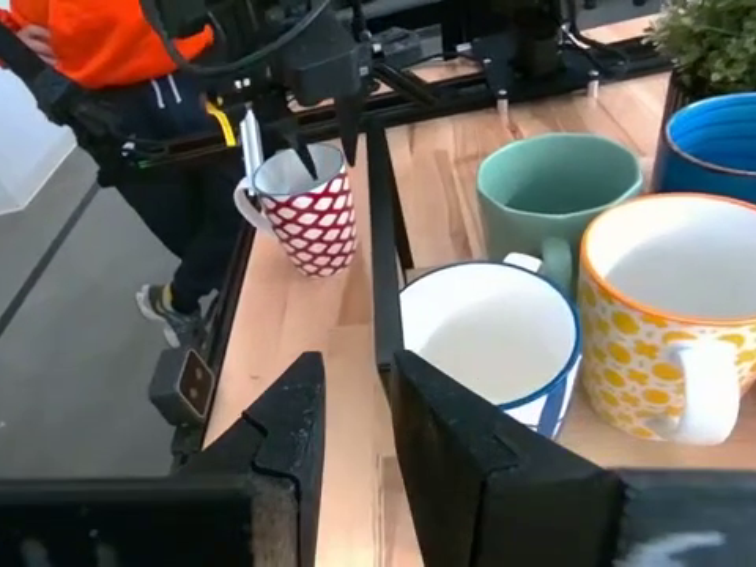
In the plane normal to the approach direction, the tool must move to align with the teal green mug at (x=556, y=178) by 5.9 in to the right and 0.1 in up.
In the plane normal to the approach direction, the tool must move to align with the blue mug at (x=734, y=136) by 9.5 in to the right and 1.3 in up.
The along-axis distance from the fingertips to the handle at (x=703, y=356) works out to 3.1 in.
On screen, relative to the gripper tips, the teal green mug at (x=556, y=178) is higher.
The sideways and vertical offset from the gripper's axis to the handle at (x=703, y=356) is 5.5 in to the right and 1.5 in down.
